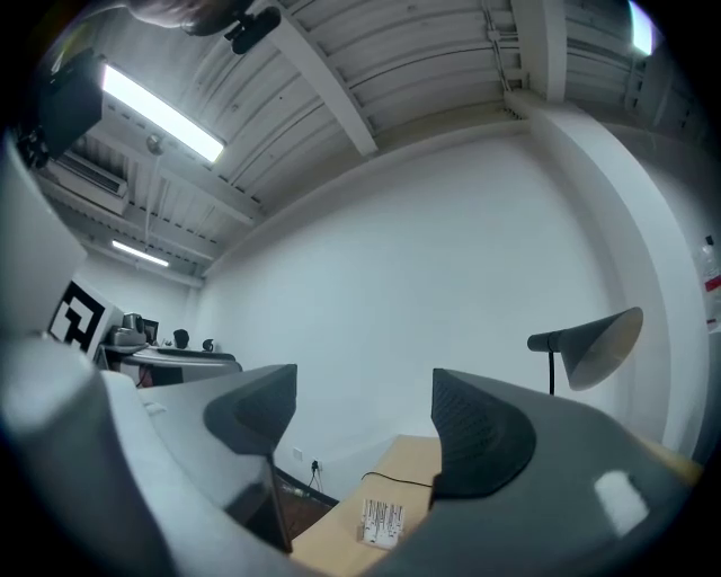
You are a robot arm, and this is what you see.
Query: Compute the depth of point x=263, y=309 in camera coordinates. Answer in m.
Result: 1.543 metres
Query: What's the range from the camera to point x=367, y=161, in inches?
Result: 47.5 inches
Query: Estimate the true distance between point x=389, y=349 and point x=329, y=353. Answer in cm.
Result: 39.7 centimetres
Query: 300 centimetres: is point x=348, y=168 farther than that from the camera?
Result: no
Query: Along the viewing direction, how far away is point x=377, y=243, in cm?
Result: 106.5 centimetres
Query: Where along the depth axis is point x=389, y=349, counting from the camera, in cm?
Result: 84.4 centimetres
